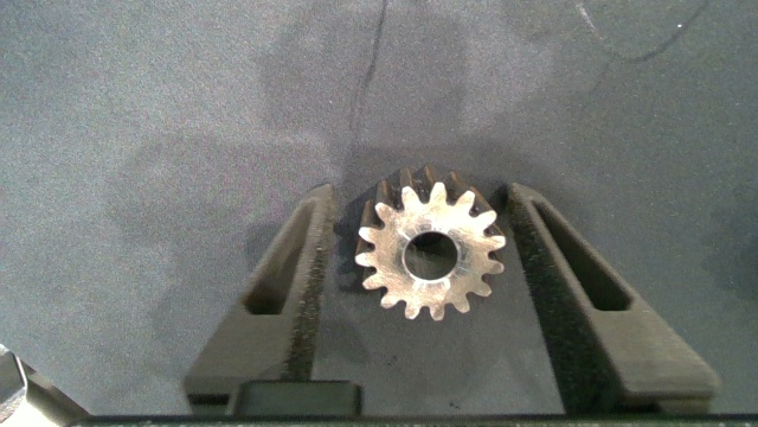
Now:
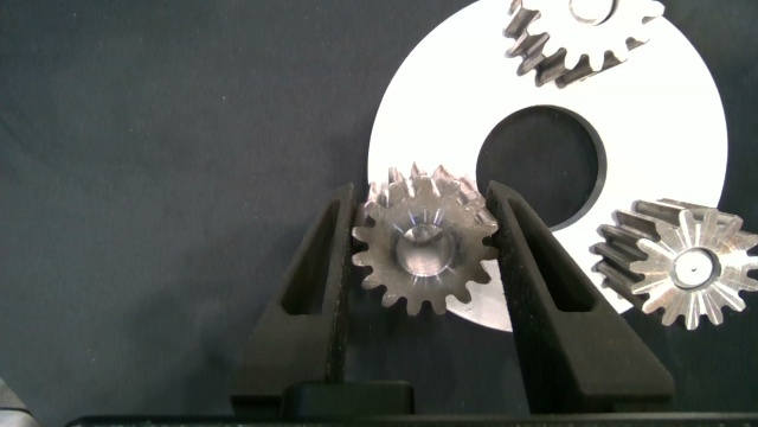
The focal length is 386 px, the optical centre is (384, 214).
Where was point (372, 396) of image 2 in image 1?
on the gripper
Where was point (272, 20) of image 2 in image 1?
out of view
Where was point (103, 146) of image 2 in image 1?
out of view
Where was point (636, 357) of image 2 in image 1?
on the gripper
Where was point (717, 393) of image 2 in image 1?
out of view
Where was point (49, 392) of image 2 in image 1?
out of view
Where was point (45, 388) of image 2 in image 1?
out of view
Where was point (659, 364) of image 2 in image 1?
on the gripper
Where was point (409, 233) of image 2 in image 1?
moved
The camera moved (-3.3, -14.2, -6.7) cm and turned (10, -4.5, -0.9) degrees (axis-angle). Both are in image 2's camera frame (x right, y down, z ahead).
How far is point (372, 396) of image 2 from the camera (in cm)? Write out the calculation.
Match in image 1: it moves with the camera, so can't triangulate
Depth ≈ 5.8 cm
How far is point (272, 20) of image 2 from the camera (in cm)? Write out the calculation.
Match in image 1: out of view, so can't triangulate
Depth ≈ 15.9 cm
